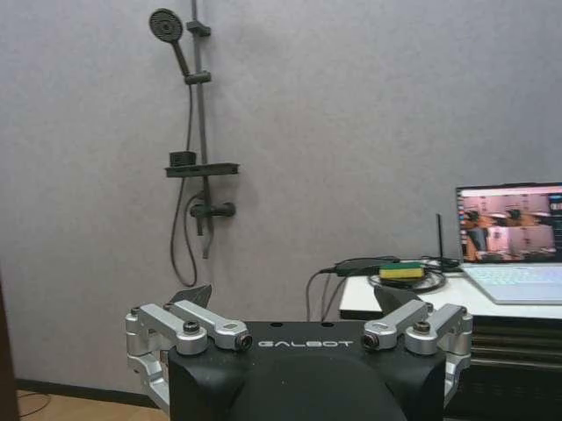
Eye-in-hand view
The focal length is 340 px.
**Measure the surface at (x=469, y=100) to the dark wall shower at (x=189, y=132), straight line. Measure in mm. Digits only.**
1021

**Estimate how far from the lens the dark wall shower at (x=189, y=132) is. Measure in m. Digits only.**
1.383

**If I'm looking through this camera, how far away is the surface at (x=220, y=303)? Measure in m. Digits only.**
1.443

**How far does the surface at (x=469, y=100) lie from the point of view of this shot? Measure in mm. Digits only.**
1115

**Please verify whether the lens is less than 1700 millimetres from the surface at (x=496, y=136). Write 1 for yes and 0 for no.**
1

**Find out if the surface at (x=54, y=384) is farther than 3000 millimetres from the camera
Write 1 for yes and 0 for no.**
0

